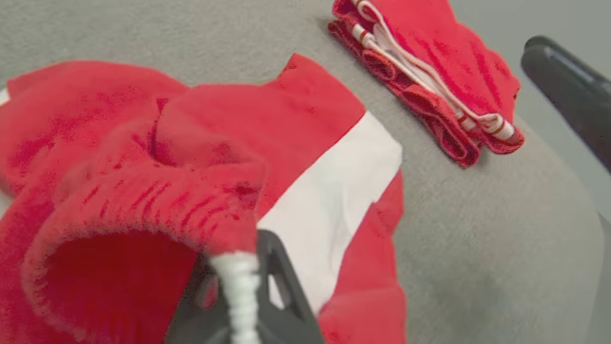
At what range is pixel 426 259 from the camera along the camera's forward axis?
1.009ft

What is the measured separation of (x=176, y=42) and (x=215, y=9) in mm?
64

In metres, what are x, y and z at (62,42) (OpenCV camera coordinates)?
(-0.137, -0.073, 0.267)

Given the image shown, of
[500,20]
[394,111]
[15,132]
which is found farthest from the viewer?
[500,20]

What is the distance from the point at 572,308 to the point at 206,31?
12.75 inches

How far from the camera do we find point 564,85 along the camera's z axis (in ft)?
0.59

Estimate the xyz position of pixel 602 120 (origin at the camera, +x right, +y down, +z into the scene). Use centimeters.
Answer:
(9.8, -1.7, 17.4)

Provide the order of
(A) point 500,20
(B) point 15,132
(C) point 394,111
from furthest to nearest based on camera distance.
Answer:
(A) point 500,20 > (C) point 394,111 > (B) point 15,132

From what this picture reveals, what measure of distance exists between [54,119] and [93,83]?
0.03 m

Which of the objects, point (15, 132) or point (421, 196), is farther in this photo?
point (421, 196)

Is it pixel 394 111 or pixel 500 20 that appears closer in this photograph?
pixel 394 111

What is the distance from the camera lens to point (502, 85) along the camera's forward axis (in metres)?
0.45

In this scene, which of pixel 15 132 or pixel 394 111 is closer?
pixel 15 132

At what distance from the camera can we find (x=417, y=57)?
0.42 m

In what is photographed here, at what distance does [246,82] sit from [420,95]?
5.65 inches

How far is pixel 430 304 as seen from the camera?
0.29 meters

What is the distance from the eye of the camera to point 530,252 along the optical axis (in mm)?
372

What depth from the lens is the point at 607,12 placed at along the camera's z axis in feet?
3.49

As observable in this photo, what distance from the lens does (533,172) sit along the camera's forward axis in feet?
1.48

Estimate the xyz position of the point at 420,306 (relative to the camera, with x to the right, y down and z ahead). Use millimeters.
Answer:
(65, 77, 282)

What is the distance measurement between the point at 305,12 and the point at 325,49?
5.1 cm

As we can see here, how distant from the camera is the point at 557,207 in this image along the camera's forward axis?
435 millimetres

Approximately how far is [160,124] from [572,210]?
0.39m
